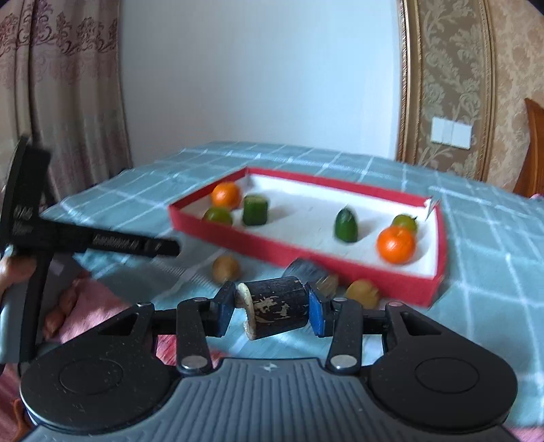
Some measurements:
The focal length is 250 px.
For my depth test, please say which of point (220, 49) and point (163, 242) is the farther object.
Point (220, 49)
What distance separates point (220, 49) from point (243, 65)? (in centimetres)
About 13.2 centimetres
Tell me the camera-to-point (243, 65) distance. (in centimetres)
About 85.0 centimetres
